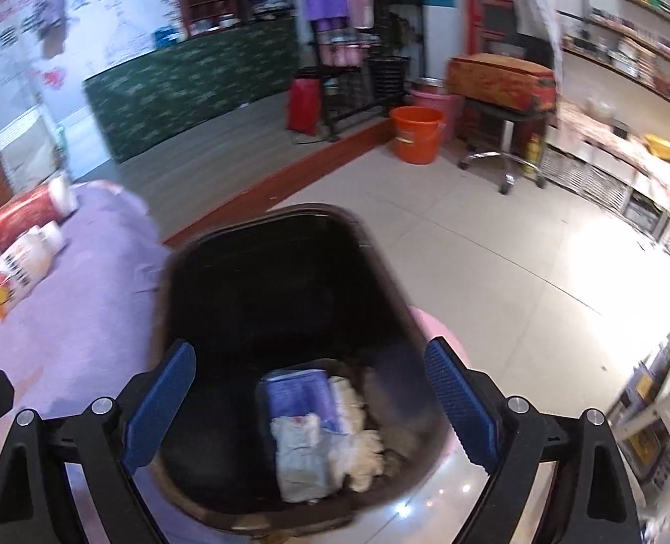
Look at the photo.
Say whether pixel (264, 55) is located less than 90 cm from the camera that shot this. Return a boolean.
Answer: false
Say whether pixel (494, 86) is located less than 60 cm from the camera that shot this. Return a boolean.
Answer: false
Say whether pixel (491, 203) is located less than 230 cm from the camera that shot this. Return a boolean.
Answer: true
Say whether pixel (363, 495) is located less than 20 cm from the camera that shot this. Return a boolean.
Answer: true
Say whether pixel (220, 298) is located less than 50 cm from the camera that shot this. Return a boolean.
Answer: true
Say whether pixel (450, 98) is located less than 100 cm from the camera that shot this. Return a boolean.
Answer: false
